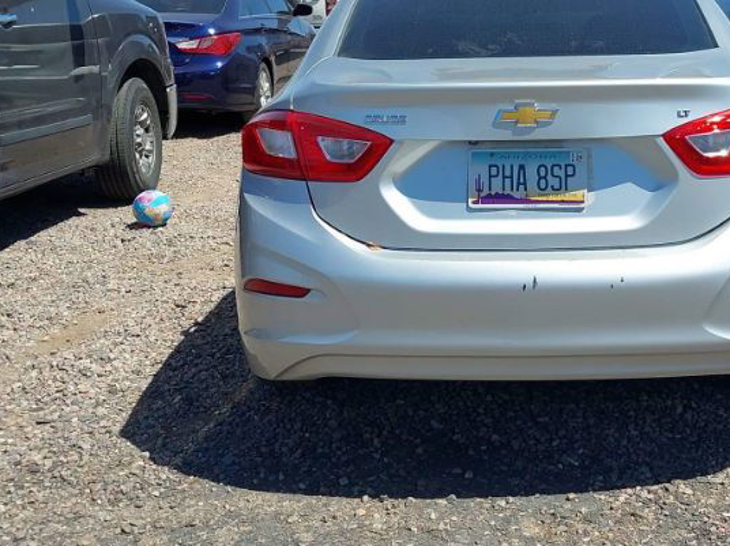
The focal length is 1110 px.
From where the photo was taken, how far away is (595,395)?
4043mm

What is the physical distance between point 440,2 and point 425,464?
162 centimetres

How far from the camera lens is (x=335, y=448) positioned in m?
3.76

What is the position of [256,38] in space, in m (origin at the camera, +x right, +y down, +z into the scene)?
(-1.08, -2.35, 11.26)

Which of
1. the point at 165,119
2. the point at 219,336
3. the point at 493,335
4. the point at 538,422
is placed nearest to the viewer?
the point at 493,335

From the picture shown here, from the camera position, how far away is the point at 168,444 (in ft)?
12.7

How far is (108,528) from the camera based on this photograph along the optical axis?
10.9ft

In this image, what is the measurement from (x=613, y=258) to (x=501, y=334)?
39 centimetres

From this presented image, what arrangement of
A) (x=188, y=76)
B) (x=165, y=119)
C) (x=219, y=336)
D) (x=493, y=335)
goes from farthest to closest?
(x=188, y=76)
(x=165, y=119)
(x=219, y=336)
(x=493, y=335)

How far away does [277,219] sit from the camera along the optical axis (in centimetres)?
336

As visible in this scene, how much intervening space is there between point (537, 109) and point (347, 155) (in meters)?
0.57

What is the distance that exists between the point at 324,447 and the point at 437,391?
56cm

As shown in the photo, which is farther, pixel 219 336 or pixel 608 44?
pixel 219 336

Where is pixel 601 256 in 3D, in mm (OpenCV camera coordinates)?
(673, -45, 3131)

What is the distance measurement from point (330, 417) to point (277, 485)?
0.49 meters

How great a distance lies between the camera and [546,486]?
341 centimetres

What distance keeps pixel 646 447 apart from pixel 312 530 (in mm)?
1145

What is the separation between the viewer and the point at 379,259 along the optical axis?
3.22 meters

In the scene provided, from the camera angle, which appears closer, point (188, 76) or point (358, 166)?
point (358, 166)

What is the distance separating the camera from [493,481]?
11.4 ft

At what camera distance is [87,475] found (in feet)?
12.0

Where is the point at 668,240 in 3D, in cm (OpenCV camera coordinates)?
(87, -9, 313)

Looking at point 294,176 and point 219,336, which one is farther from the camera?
point 219,336
